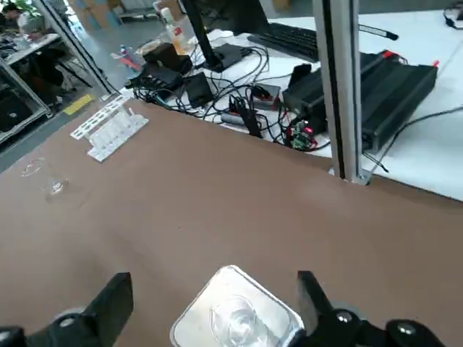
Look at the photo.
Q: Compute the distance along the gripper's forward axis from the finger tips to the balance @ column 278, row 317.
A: ~21.4 cm
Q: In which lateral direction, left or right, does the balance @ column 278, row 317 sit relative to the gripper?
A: right
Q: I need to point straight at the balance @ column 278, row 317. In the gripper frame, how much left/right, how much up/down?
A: 7.1 cm to the right; 17.1 cm down
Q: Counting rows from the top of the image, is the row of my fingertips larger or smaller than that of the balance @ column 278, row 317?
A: smaller
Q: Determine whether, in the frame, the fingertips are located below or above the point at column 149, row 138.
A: below
